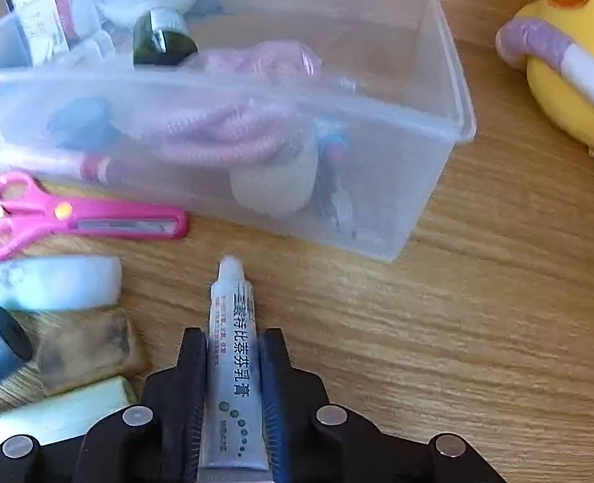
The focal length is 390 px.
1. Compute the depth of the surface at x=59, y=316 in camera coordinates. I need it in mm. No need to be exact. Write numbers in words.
one hundred thirty-five millimetres
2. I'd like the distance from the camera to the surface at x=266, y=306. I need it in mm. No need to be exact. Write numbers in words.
one hundred forty-seven millimetres
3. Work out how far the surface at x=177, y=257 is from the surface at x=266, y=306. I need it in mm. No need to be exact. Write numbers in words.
forty-four millimetres
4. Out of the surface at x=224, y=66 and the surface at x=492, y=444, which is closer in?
the surface at x=492, y=444
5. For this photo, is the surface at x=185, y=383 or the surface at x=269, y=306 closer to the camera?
the surface at x=185, y=383
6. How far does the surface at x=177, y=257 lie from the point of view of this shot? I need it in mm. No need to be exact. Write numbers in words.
one hundred fifty-eight millimetres
